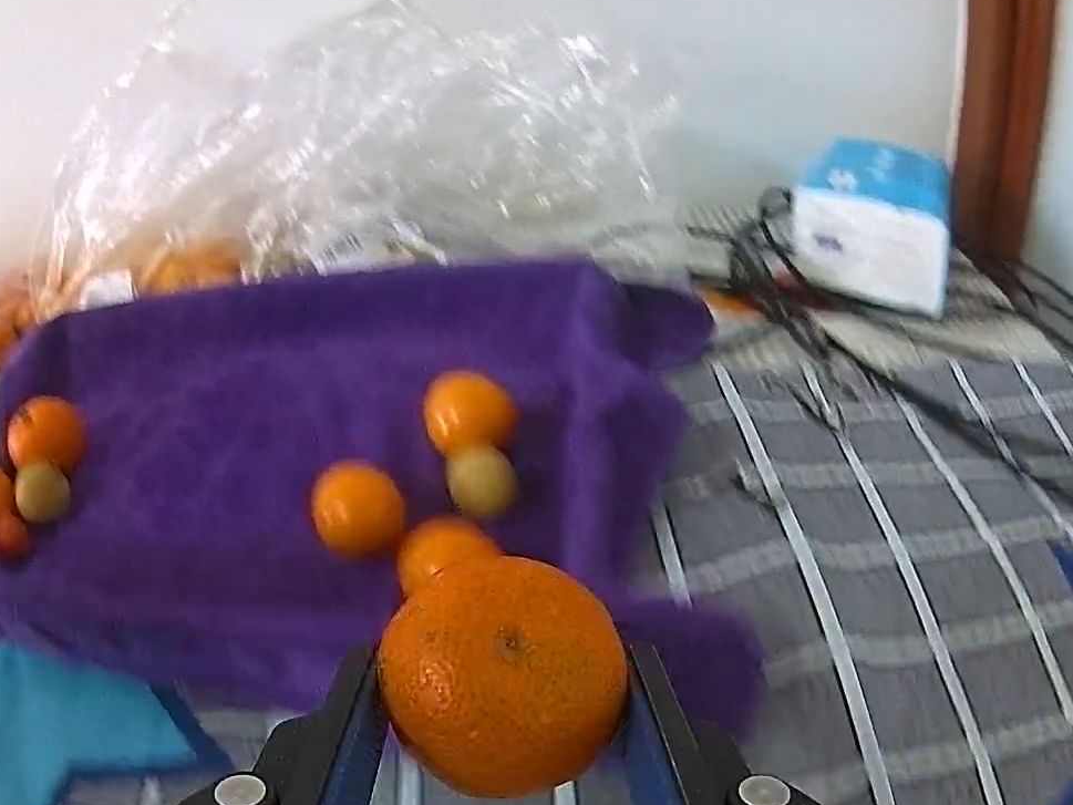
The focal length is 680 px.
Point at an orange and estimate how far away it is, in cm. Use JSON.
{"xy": [503, 682], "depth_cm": 9.8}
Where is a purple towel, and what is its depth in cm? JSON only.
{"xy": [189, 567], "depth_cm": 23.7}
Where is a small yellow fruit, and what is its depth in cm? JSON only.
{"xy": [42, 492], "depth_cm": 25.4}
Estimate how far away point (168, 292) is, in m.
0.339
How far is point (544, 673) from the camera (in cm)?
10.0
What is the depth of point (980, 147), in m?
0.373
